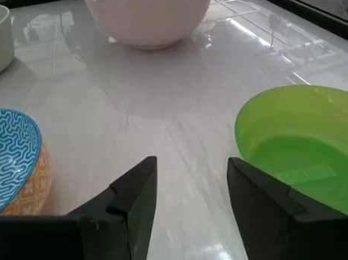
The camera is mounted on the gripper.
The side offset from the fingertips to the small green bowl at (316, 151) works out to 120 mm right.
